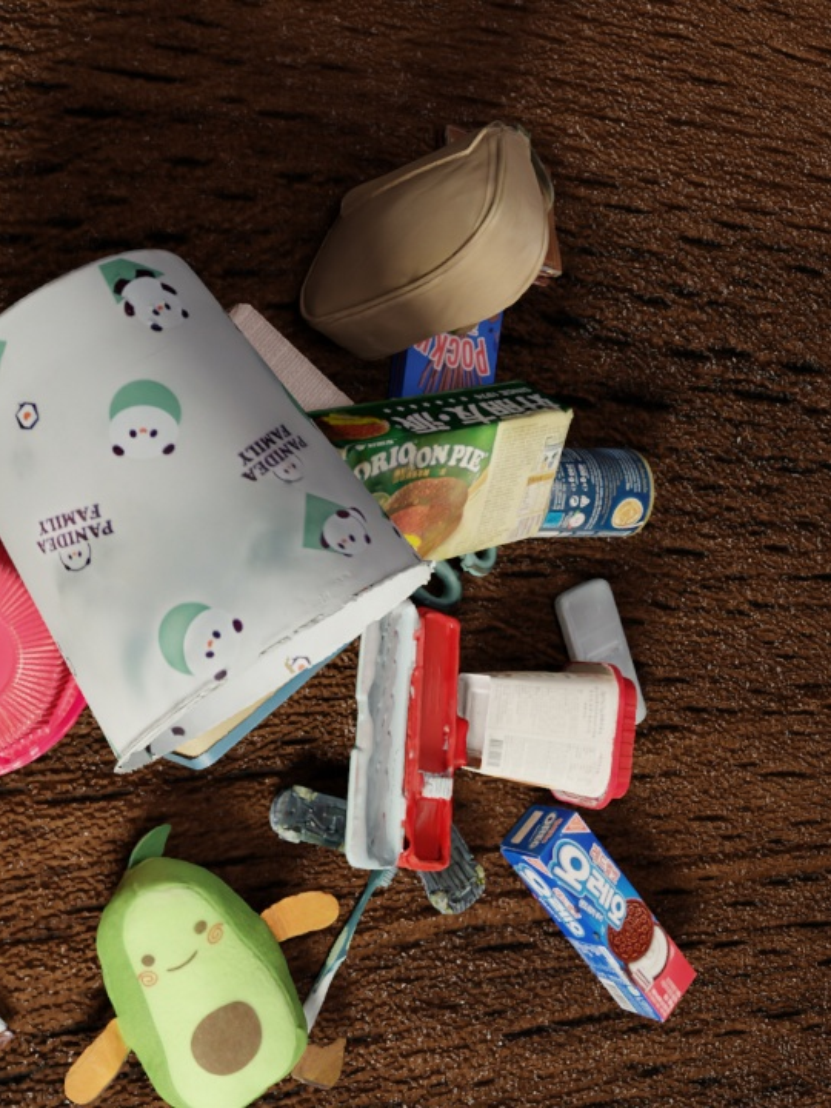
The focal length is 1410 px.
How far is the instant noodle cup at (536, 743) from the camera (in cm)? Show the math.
Opposite edges: (459, 710), (636, 710)
Actual size ≈ 14.4 cm
Apparent size = 636 − 459 = 177 px
Depth = focal length × actual size / apparent size = 1410 × 14.4 / 177 = 114.7 cm
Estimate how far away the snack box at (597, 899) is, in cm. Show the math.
Opposite edges: (524, 812), (673, 1010)
Actual size ≈ 21.0 cm
Apparent size = √((673 − 524)² + (1010 − 812)²) = 248 px
Depth = focal length × actual size / apparent size = 1410 × 21.0 / 248 = 119.4 cm
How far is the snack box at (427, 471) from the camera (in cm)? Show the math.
Opposite edges: (332, 444), (568, 410)
Actual size ≈ 17.6 cm
Apparent size = √((568 − 332)² + (444 − 410)²) = 238 px
Depth = focal length × actual size / apparent size = 1410 × 17.6 / 238 = 104.3 cm
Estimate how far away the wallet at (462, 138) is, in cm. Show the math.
Opposite edges: (456, 125), (557, 278)
Actual size ≈ 14.9 cm
Apparent size = √((557 − 456)² + (278 − 125)²) = 183 px
Depth = focal length × actual size / apparent size = 1410 × 14.9 / 183 = 114.8 cm
